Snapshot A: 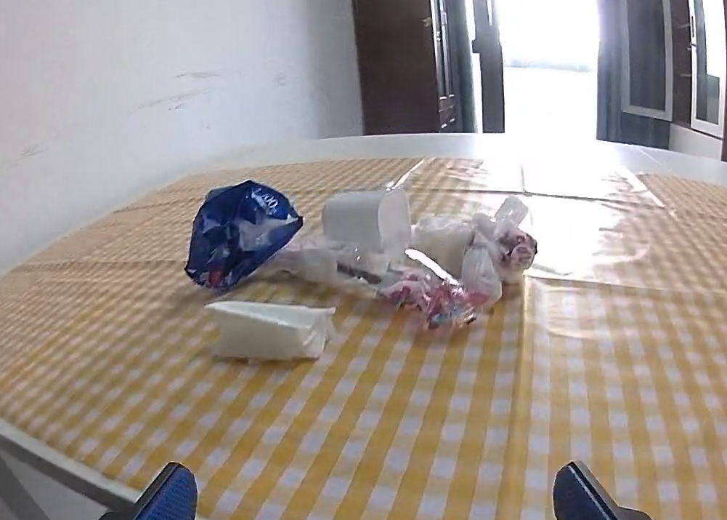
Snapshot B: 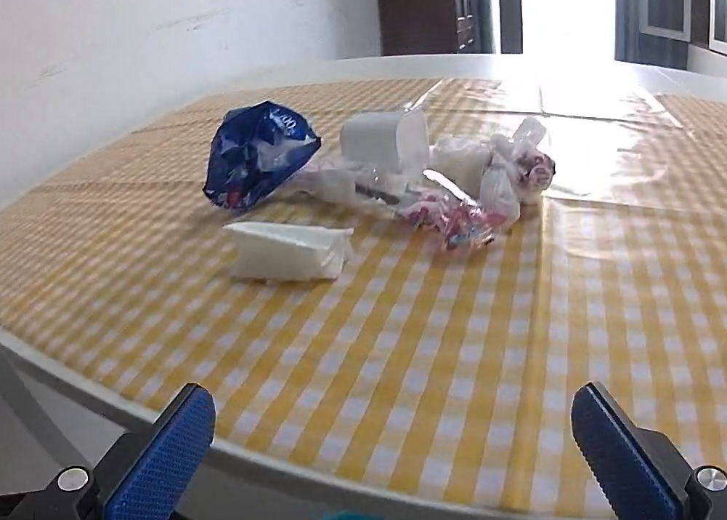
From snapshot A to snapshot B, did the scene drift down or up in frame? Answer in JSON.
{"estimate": "up"}
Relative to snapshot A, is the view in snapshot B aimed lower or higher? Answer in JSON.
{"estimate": "lower"}
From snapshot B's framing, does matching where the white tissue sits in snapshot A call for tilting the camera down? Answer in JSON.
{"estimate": "no"}
